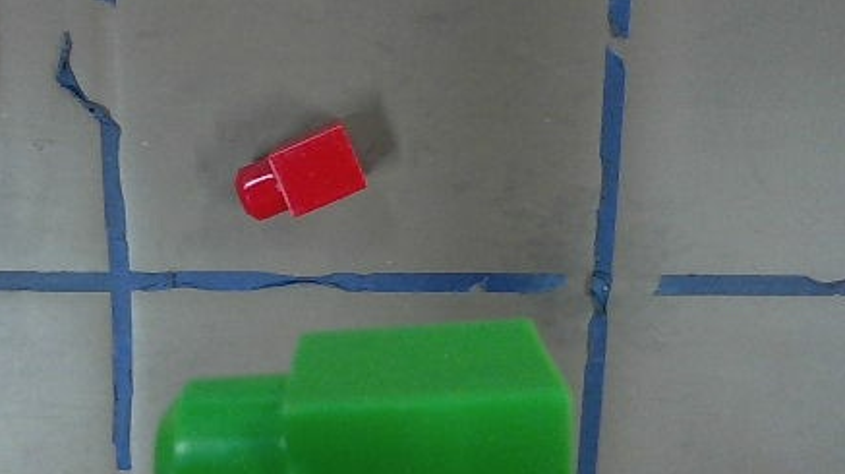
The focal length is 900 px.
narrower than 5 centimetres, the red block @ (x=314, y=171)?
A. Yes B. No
A. Yes
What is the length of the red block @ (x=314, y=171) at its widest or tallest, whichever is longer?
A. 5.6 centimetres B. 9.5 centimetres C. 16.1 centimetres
A. 5.6 centimetres
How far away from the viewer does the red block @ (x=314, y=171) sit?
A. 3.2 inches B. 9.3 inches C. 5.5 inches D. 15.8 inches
D. 15.8 inches
